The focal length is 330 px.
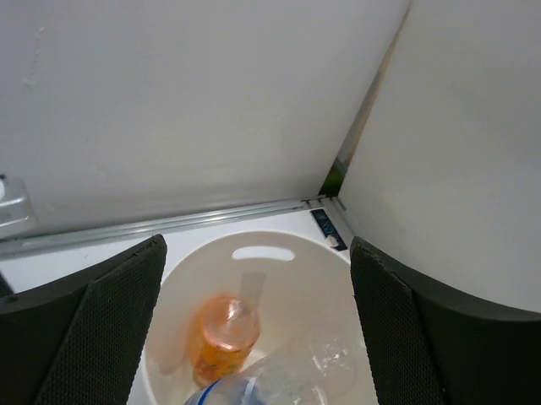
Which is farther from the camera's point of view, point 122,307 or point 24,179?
point 24,179

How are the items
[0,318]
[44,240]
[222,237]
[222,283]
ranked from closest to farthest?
[0,318], [222,237], [222,283], [44,240]

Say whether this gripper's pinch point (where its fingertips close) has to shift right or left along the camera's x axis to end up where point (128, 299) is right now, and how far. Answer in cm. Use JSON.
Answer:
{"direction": "left", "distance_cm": 4.2}

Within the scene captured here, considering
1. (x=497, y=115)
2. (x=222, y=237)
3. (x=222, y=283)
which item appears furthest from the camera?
(x=497, y=115)

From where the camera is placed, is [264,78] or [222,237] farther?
[264,78]

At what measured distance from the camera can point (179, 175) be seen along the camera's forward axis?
61.1 cm

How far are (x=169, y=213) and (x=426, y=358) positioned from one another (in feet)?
2.136

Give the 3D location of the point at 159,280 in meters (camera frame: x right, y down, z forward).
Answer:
(-0.048, 0.032, 0.143)

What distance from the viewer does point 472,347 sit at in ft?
0.188

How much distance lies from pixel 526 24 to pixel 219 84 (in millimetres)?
380

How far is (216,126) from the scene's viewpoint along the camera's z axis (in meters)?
0.554

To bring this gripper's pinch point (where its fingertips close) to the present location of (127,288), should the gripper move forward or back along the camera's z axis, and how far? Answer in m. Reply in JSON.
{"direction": "back", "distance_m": 0.038}

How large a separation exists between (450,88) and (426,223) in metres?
0.199

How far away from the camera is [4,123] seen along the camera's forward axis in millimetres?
439

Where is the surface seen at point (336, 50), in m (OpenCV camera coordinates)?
(0.104, -0.247, 0.516)

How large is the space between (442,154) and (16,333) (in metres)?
0.512

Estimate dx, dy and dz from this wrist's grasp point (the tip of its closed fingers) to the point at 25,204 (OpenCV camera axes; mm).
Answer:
(-158, -19, 70)

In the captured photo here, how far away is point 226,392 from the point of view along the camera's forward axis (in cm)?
26.5

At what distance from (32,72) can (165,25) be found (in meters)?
0.174

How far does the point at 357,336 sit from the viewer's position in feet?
0.980

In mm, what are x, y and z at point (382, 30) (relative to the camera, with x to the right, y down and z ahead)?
(176, -278, 516)

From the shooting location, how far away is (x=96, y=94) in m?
0.450

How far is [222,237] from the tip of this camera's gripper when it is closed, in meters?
0.150

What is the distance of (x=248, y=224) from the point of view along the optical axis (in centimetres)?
64.3

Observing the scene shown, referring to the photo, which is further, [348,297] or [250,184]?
[250,184]

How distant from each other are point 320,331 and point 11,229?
277 millimetres

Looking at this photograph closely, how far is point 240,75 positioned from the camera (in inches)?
19.63
